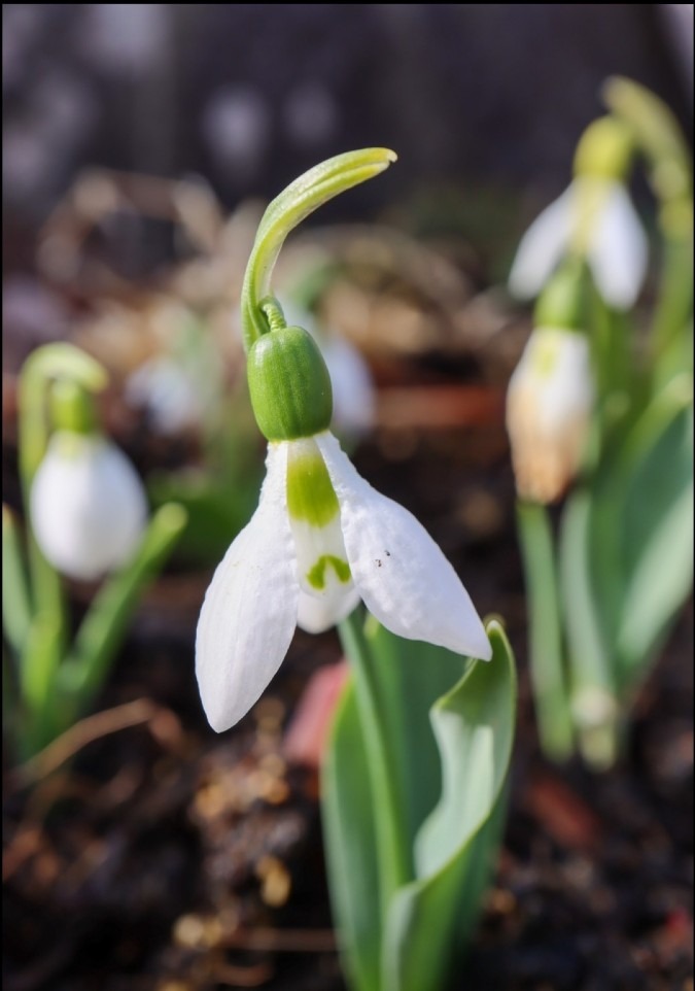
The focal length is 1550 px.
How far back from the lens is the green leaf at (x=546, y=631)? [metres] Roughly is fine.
The depth is 0.19 m.
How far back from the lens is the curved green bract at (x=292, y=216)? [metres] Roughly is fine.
The depth is 0.11 m.
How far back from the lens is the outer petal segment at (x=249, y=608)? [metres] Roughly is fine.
The depth is 0.11 m.
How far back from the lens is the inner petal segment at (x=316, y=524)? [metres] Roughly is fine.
The depth is 0.12 m.
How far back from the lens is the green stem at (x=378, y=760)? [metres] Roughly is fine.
The depth is 0.14 m.
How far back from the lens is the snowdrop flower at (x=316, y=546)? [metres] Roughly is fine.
The depth is 0.12 m.
